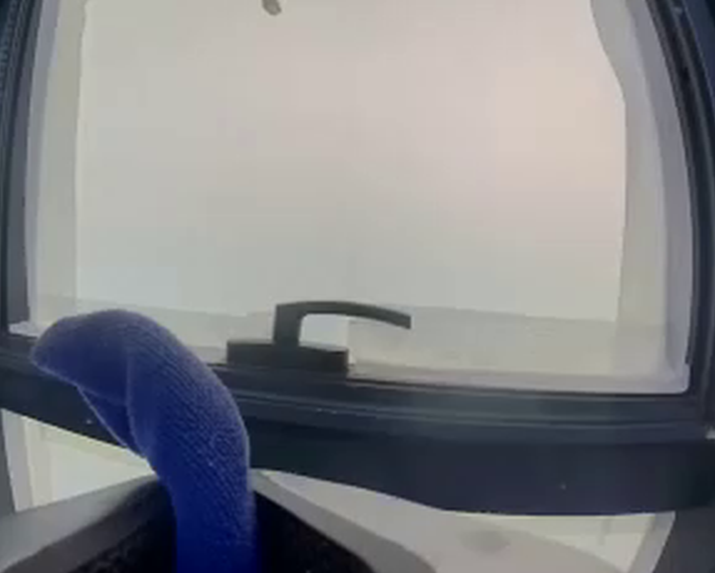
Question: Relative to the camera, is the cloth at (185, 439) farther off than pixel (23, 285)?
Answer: No

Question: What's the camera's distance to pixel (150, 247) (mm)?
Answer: About 392 mm.

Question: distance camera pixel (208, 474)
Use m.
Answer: Roughly 0.073 m from the viewpoint.

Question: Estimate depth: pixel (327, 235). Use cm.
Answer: Roughly 38.0 cm.

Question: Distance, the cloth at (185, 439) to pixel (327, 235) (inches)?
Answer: My estimate is 12.5 in.

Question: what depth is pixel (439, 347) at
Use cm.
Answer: Its depth is about 37.7 cm.

